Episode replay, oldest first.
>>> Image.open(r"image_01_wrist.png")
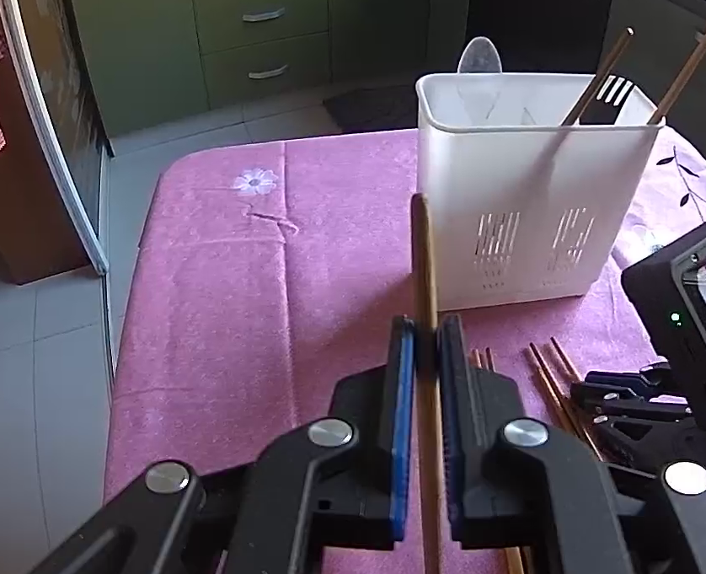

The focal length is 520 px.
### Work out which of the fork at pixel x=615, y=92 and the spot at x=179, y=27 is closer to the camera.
The fork at pixel x=615, y=92

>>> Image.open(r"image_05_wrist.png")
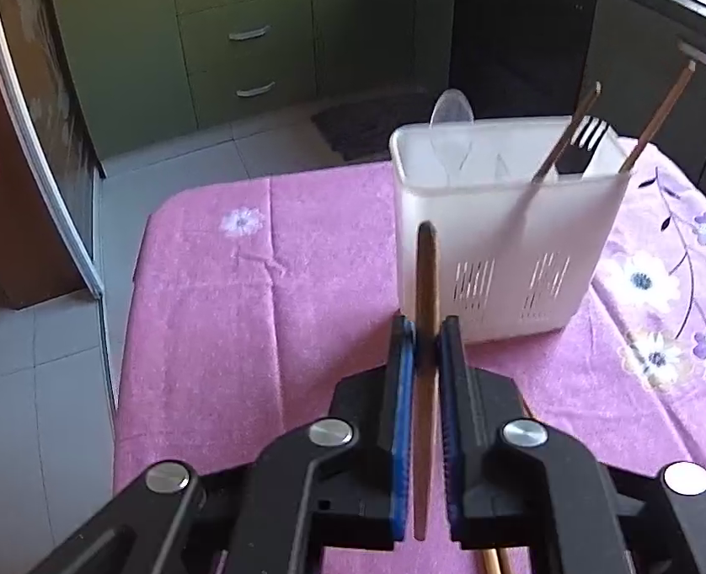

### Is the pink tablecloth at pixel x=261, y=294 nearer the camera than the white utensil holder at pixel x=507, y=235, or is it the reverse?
The white utensil holder

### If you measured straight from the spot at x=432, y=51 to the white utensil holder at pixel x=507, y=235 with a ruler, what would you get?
Roughly 1.685 m

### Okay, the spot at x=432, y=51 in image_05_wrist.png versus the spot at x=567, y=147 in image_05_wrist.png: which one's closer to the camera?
The spot at x=567, y=147 in image_05_wrist.png

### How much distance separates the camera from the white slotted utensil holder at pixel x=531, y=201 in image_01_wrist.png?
Roughly 0.291 m

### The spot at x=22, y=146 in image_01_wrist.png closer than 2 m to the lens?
Yes

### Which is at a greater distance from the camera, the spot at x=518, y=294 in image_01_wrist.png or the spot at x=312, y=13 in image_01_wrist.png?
The spot at x=312, y=13 in image_01_wrist.png

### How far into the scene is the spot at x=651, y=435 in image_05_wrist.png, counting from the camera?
Roughly 0.319 m

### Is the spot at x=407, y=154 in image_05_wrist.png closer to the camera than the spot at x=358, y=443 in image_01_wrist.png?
No

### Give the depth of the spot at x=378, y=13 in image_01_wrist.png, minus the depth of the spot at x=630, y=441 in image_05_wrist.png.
1.395 m

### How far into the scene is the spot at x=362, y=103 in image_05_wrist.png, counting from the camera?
Roughly 1.987 m

